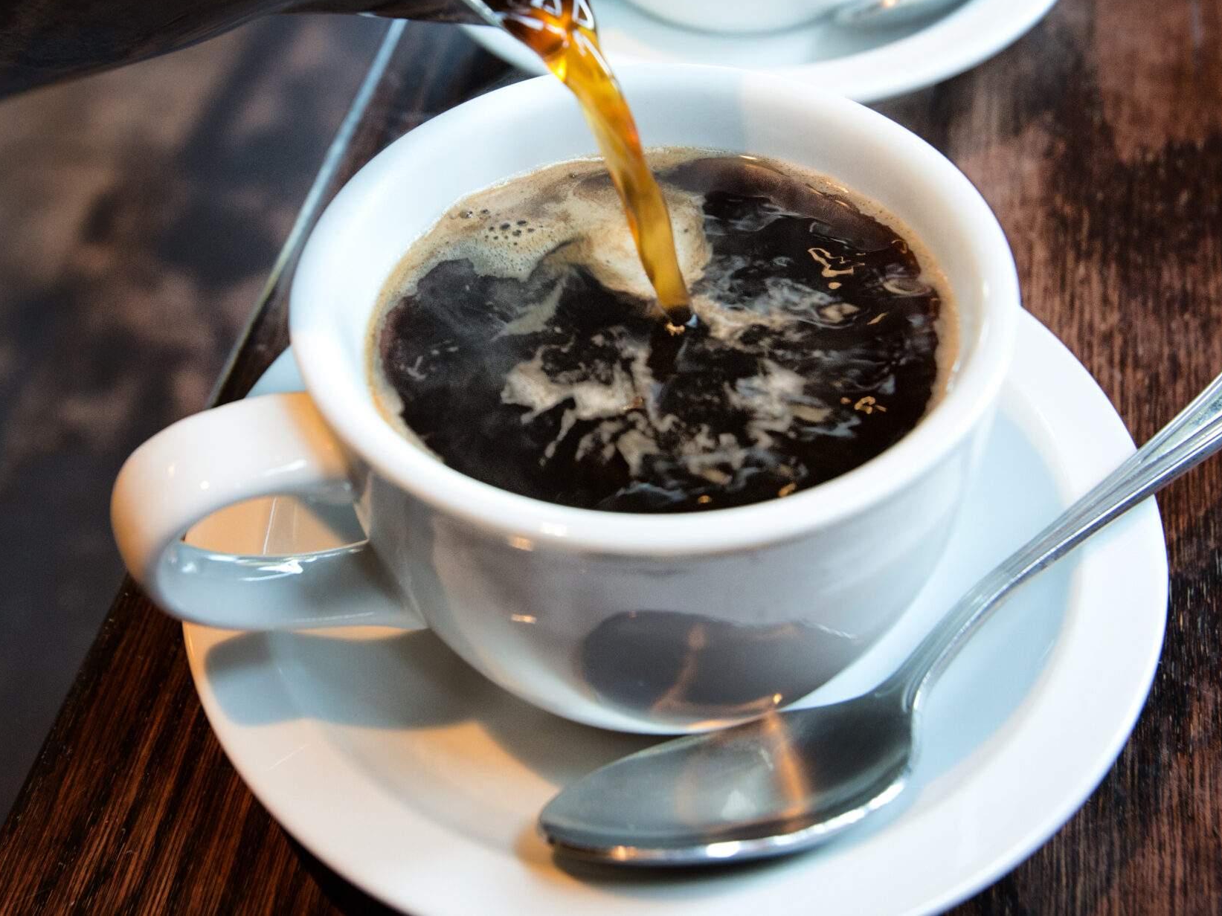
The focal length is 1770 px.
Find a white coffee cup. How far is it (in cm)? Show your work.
Position in the image: (570, 560)
Opposite edges: (120, 537), (1004, 363)
Size in the image = sqrt((1004 - 120)^2 + (537 - 363)^2) = 901 px
True size: about 11.9 cm
Depth = focal length * true size / size in the image = 1770 * 11.9 / 901 = 23.4 cm
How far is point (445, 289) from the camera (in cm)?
27.6
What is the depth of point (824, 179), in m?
0.280
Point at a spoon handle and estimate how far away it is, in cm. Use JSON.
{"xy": [1169, 450], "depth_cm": 25.6}
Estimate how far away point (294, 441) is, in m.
0.234
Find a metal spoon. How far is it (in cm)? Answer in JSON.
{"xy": [876, 728], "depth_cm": 23.9}
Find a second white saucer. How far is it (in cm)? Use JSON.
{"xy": [888, 45], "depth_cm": 37.9}
